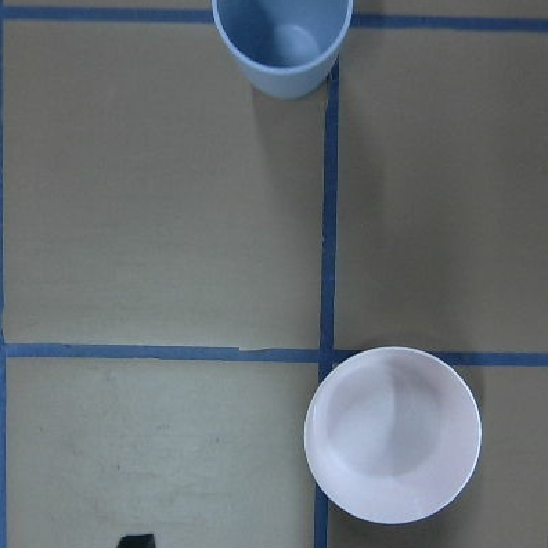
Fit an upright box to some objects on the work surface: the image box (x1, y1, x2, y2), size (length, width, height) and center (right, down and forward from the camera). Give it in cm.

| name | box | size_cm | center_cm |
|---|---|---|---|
| white plate | [304, 347, 482, 524] | [12.0, 11.3, 4.1] | [8.3, 11.3, 44.9] |

